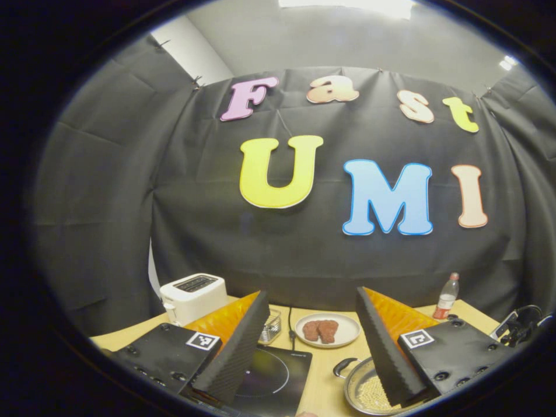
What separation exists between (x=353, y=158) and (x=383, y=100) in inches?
17.32

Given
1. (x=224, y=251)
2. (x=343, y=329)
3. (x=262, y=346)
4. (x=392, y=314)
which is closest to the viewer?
(x=392, y=314)

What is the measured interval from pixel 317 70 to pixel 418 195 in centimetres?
99.3

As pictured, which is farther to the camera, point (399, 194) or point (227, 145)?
point (227, 145)

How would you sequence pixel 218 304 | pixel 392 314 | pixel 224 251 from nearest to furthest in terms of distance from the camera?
pixel 392 314 < pixel 218 304 < pixel 224 251

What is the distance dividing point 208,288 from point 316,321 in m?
0.381

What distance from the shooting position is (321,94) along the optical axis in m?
0.784

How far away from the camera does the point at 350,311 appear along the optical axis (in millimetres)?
617

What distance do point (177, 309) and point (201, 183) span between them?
2.075ft

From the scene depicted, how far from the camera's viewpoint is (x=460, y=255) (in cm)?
48.8

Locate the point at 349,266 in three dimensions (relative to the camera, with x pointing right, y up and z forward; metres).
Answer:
(0.265, -0.252, 0.641)

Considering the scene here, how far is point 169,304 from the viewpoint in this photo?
1.380 ft

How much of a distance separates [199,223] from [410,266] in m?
0.934

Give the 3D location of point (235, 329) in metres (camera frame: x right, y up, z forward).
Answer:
(-0.029, -0.081, 0.088)

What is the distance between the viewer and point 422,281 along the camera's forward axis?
1.751 ft

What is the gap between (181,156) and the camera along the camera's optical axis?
90.7cm

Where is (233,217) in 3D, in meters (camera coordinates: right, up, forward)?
(-0.194, -0.042, 0.785)

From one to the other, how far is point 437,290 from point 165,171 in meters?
1.519

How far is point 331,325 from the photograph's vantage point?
0.488m

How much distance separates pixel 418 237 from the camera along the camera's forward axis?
22.37 inches

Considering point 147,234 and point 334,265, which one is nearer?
point 334,265

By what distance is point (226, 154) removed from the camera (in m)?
0.841

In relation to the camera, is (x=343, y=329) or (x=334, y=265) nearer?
(x=343, y=329)
